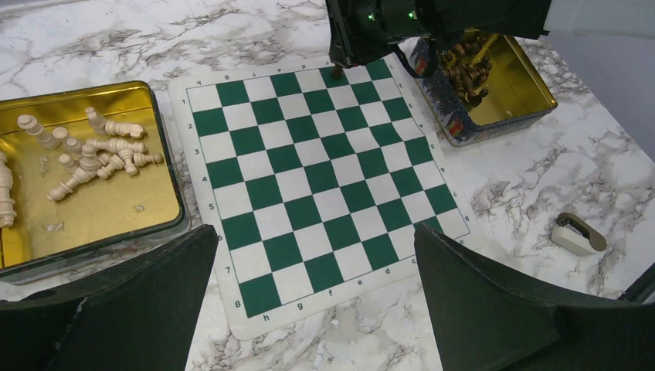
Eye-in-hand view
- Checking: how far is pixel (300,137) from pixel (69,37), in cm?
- 32.3 cm
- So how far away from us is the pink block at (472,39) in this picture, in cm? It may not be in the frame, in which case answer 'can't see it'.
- can't see it
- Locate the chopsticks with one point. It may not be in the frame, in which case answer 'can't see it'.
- can't see it
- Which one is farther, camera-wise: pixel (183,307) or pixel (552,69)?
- pixel (552,69)
